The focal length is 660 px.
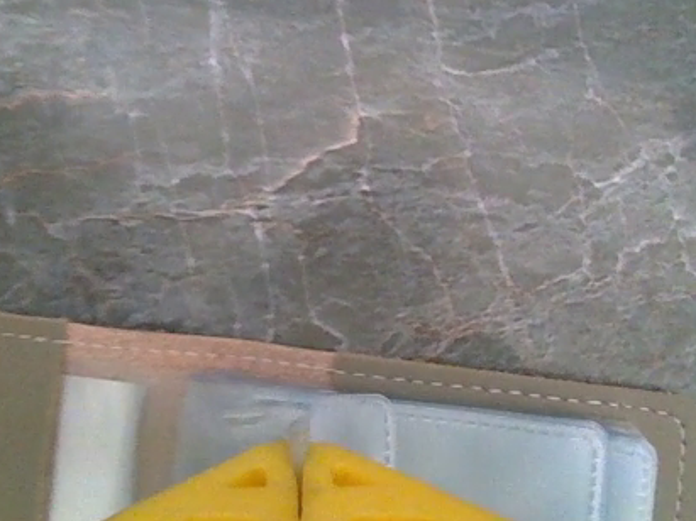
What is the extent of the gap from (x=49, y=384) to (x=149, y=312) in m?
0.021

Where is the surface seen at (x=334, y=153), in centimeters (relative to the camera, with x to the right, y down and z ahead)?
(-0.2, -1.7, 10.7)

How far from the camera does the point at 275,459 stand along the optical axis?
8.5 centimetres

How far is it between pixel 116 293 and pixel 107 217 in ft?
0.042

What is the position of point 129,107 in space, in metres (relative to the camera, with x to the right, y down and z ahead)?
(-0.036, -0.025, 0.106)

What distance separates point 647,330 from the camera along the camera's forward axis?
0.109 m

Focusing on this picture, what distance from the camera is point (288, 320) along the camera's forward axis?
10.9cm

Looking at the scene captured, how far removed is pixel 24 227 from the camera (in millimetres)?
108

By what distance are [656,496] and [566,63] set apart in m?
0.071

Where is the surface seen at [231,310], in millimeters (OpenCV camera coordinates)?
(-19, 8, 108)

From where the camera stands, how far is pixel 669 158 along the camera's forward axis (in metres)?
0.107

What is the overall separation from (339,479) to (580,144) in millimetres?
64

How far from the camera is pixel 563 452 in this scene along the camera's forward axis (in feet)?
0.356

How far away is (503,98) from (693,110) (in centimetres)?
3.0

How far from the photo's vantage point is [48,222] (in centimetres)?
10.8

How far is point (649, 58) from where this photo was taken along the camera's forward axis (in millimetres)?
106

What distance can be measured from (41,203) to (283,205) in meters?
0.041

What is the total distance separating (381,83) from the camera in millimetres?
106
